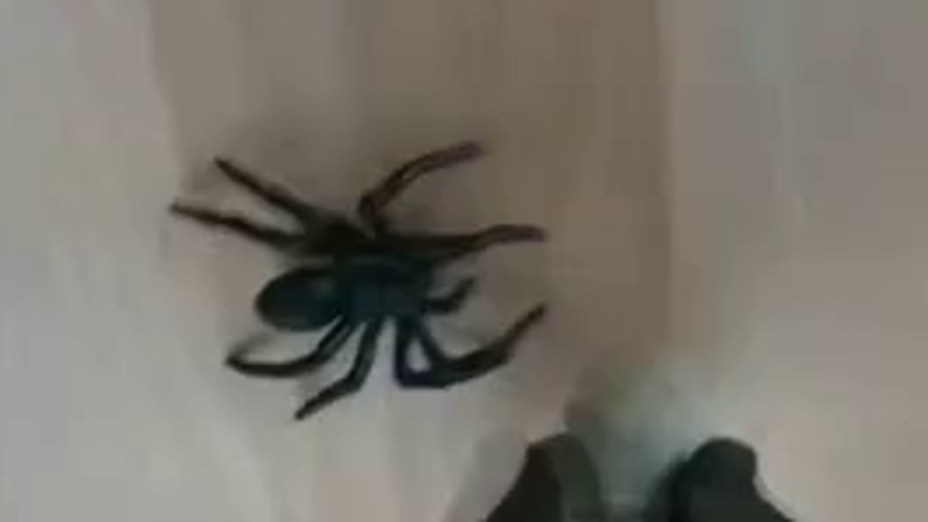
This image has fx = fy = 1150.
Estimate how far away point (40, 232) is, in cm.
10.2
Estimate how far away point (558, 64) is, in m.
0.095
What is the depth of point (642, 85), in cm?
9.6
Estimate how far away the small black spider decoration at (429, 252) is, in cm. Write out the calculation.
True size ≈ 2.6 cm
Edge pixels: (264, 288), (542, 228)
Size in the image = √((542 − 264)² + (288 − 228)²) = 284 px
Depth = focal length × true size / size in the image = 1150 × 2.6 / 284 = 10.5 cm
